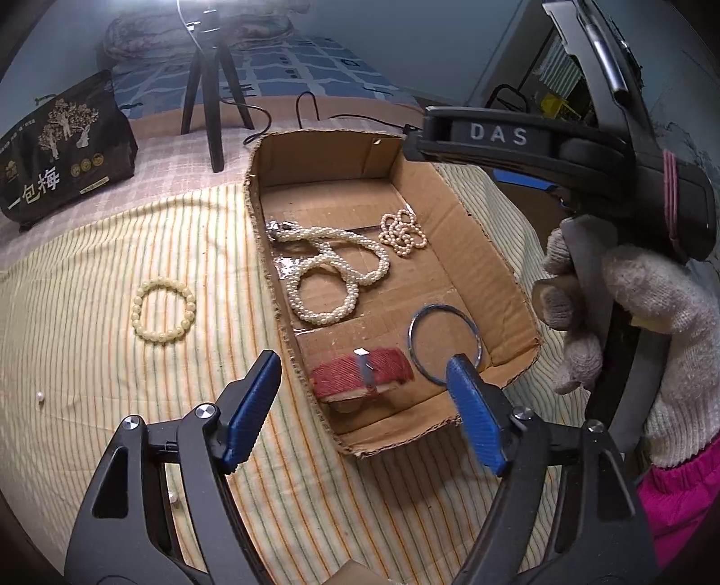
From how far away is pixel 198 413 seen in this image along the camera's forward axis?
0.222 ft

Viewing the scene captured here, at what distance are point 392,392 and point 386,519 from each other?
0.099 metres

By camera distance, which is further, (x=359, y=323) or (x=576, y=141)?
(x=359, y=323)

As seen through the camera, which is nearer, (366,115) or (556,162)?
(556,162)

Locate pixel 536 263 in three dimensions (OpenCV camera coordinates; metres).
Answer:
(0.240, -0.028, 0.325)

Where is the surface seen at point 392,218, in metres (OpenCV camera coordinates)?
(0.033, -0.067, 0.279)

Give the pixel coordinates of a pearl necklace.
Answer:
(330, 275)

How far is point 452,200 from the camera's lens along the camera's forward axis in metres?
0.245

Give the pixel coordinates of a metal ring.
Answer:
[443, 344]

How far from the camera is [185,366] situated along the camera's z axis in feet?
0.537

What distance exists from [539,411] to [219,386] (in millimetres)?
279

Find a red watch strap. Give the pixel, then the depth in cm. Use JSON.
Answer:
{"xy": [362, 371], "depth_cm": 13.4}

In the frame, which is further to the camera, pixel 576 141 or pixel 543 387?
pixel 543 387

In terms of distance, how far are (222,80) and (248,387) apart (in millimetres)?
706

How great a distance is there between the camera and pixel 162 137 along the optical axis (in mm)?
289

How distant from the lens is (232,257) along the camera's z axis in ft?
0.716

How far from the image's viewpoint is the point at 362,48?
1.182 meters

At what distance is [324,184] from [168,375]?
0.238 m

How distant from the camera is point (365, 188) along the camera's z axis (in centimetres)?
29.7

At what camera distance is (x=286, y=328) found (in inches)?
5.62
